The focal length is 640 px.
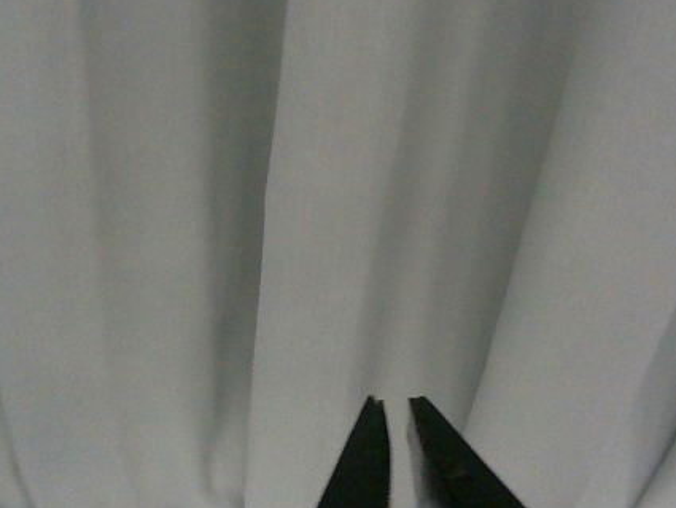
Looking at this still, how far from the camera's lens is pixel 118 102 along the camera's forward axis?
0.863ft

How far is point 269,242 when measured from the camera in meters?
0.29

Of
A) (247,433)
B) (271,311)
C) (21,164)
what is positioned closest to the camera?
(21,164)

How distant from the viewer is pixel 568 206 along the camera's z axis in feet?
0.94

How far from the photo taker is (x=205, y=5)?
0.834ft

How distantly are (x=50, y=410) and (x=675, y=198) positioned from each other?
13.44 inches

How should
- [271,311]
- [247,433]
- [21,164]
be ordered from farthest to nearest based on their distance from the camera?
[247,433], [271,311], [21,164]

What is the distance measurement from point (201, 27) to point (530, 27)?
13.7cm

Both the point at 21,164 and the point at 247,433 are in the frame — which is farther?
the point at 247,433

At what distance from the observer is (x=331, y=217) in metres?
0.28

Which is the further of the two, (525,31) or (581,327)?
(581,327)

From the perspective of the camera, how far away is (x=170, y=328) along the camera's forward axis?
1.081 ft

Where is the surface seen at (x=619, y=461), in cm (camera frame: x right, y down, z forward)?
(18.2, 13.4, 41.1)

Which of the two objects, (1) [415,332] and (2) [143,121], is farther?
(1) [415,332]

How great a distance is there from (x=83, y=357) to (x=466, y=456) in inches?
11.55

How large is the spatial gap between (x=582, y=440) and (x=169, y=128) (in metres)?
0.29

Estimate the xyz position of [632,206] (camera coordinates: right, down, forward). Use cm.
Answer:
(13.1, -2.1, 28.5)

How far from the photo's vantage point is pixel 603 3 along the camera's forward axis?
256 mm

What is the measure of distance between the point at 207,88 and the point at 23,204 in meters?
0.10

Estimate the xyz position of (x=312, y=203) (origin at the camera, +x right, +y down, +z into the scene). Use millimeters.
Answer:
(-11, -22, 280)

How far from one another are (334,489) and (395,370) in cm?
28.9

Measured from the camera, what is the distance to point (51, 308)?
0.31 m

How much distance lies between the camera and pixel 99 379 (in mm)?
340
